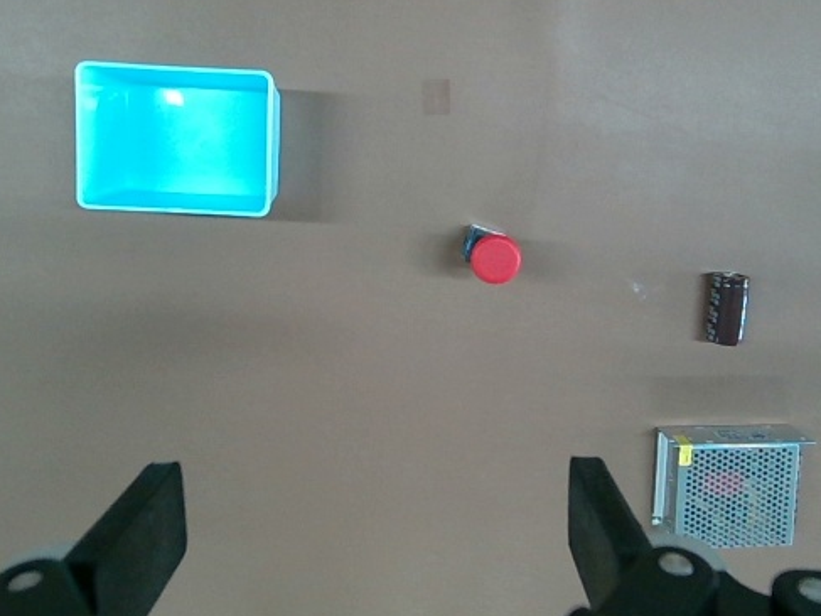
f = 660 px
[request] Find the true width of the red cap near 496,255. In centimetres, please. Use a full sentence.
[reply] From the image, the width of the red cap near 496,255 is estimated at 3.9 cm.
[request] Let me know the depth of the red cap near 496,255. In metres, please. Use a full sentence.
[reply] The red cap near 496,255 is at a depth of 0.500 m.
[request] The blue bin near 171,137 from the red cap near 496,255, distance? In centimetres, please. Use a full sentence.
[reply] A straight line from the blue bin near 171,137 to the red cap near 496,255 would be 29.1 cm long.
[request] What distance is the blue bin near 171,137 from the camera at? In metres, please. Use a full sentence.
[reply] In camera coordinates, the blue bin near 171,137 has a depth of 0.551 m.
